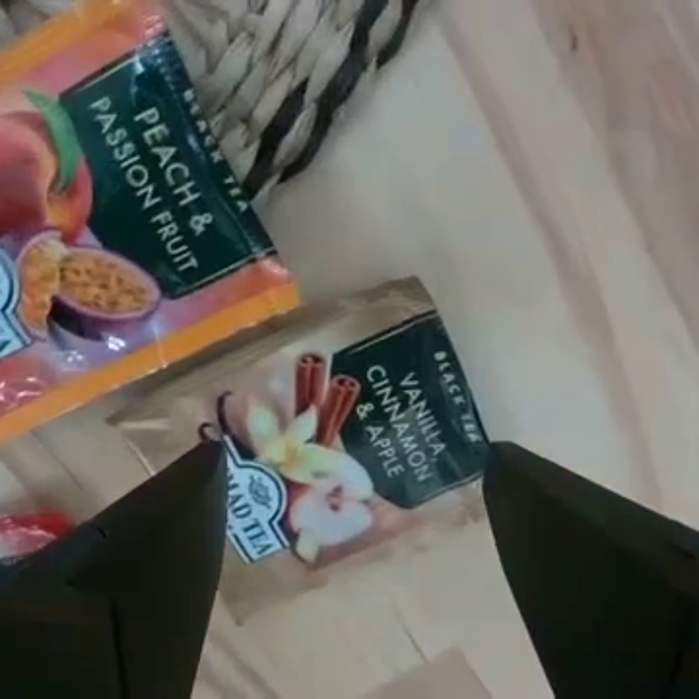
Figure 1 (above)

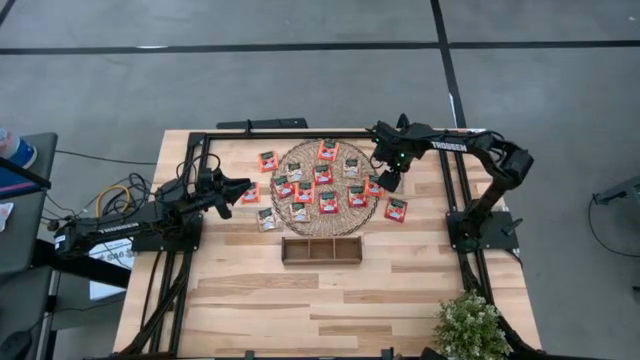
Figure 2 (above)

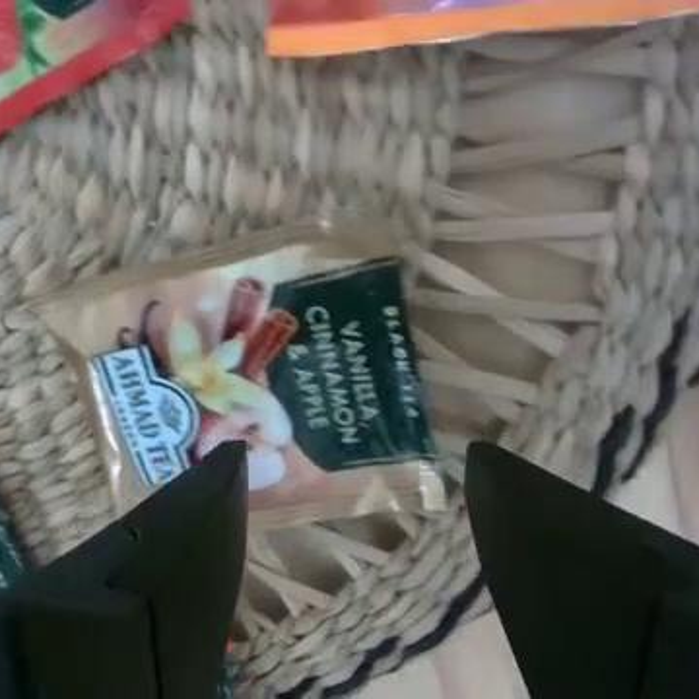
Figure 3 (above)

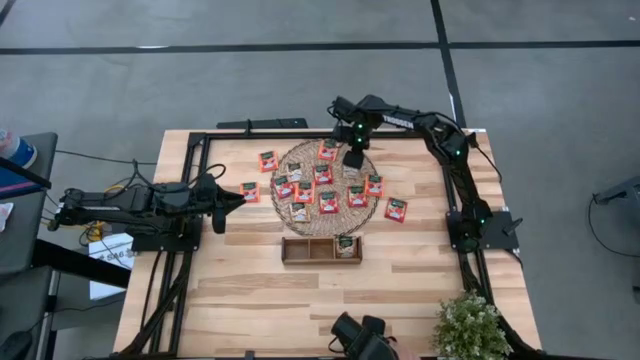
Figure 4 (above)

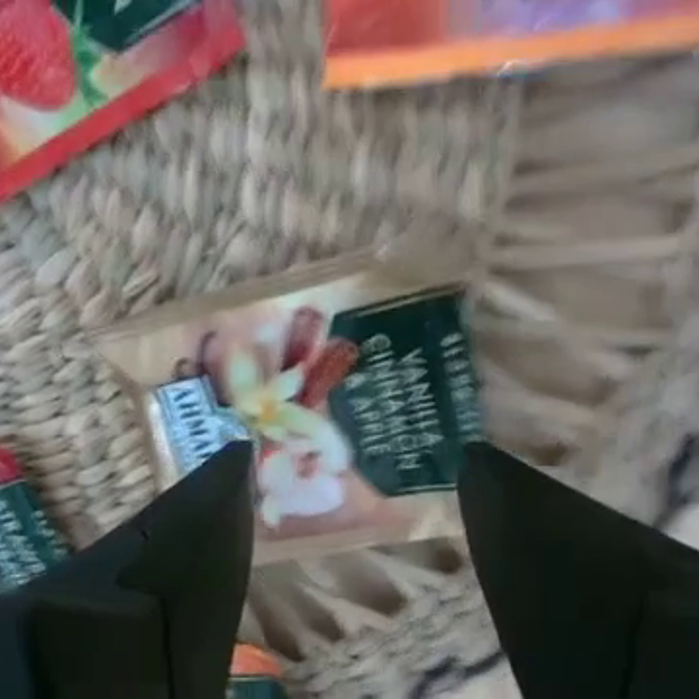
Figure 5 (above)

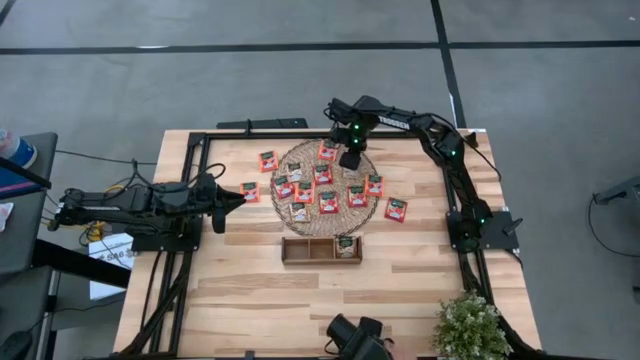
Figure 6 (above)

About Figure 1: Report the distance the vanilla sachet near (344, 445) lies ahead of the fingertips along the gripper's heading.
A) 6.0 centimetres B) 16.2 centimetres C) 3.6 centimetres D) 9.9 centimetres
C) 3.6 centimetres
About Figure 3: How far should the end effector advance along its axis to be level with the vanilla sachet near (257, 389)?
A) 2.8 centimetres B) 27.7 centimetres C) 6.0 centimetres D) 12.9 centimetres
A) 2.8 centimetres
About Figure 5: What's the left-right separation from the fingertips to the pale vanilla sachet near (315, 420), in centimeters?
Left by 0.7 centimetres
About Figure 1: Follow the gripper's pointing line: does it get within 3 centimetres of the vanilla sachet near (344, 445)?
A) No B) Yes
B) Yes
